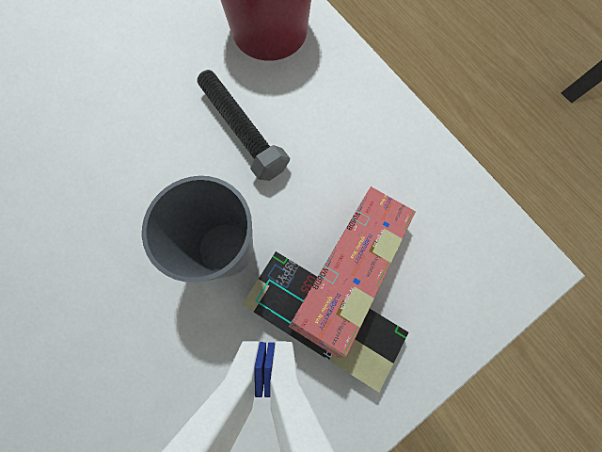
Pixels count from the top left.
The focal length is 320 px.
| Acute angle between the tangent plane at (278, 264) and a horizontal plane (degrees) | 0° |
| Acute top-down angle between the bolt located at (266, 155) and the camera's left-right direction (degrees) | 54° |
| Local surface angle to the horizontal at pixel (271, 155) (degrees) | 1° |
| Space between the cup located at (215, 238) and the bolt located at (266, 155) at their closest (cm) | 4 cm |
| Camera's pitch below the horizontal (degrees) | 76° |
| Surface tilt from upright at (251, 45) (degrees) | 5° |
